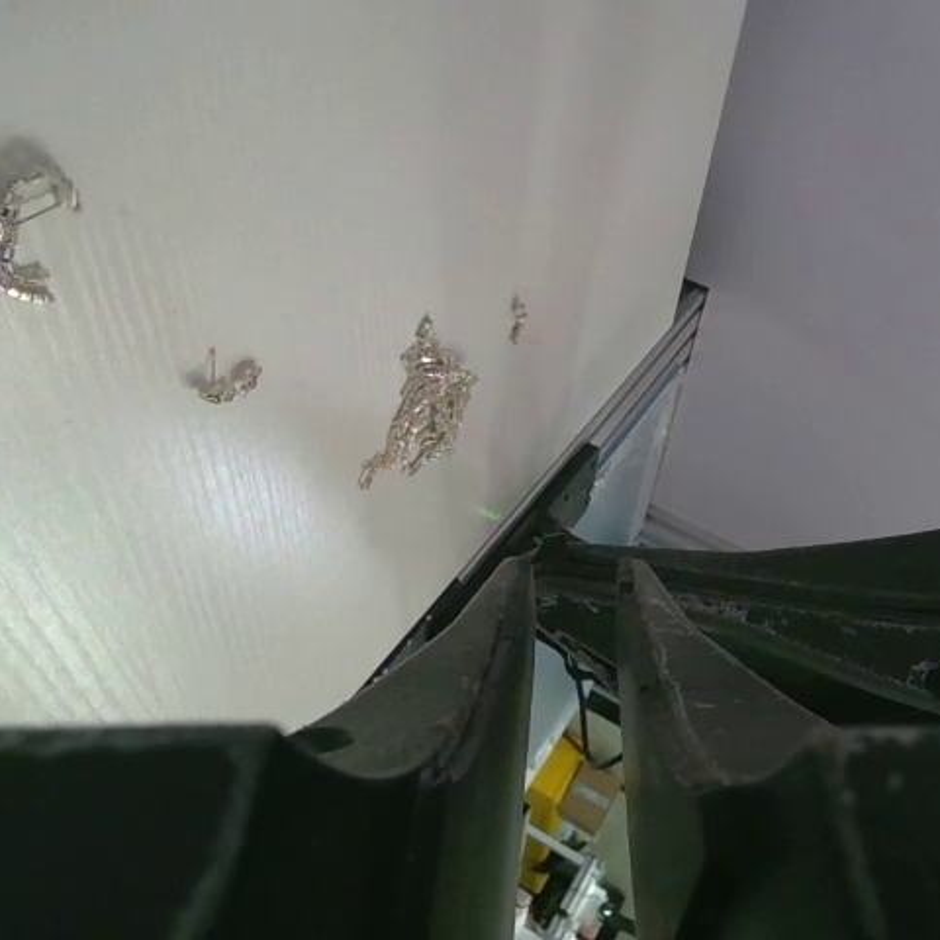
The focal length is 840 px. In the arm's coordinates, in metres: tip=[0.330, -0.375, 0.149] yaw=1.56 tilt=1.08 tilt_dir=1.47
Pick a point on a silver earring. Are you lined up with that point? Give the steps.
Silver earring: at (8, 279)
Spot straight below the gripper: (33, 319)
Error right in the picture ≈ 0.000 m
Error up in the picture ≈ 0.012 m
Picture right, in the arm's axes = (cos(yaw), sin(yaw)) = (cos(1.56), sin(1.56)) = (0.011, 1.000)
Picture up, in the arm's axes = (-sin(yaw), cos(yaw)) = (-1.000, 0.011)
Move = error right · picture right + error up · picture up = 0.000 · (0.011, 1.000) + 0.012 · (-1.000, 0.011) = (-0.012, 0.000) m
New position = tip + move = (0.330, -0.375) + (-0.012, 0.000) = (0.318, -0.375) m
Length of the move = √((-0.012)² + 0.000²) = 0.012 m
Lined up (within 0.02 m)? 0.012 < 0.02, so yes
